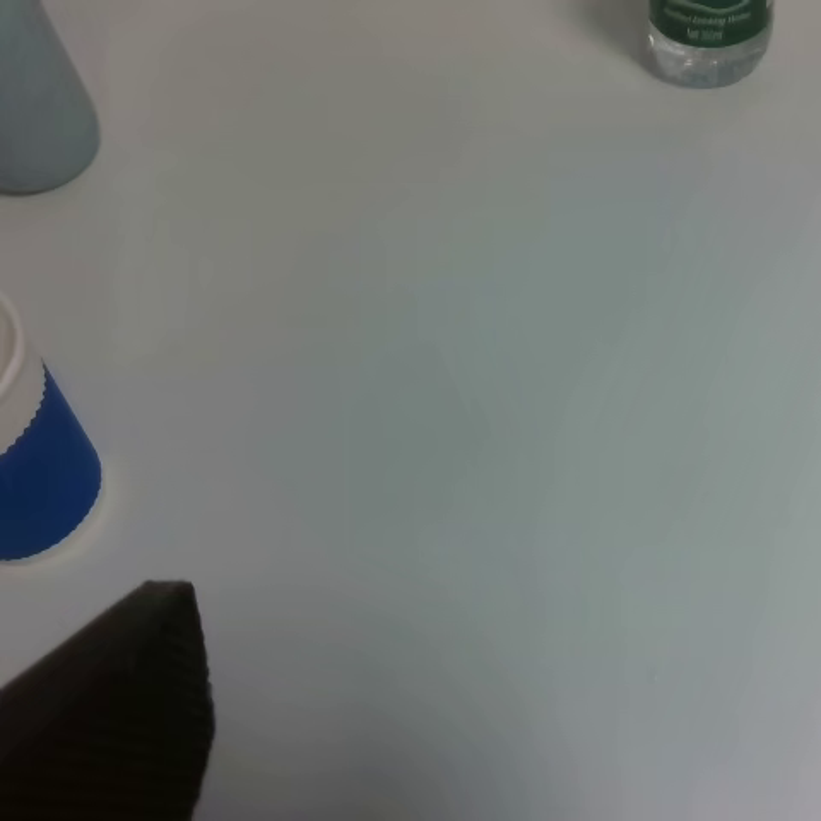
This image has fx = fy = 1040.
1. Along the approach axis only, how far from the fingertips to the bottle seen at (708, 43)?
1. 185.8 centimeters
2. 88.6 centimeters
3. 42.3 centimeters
3. 42.3 centimeters
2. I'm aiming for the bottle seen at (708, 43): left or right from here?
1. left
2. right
2. right
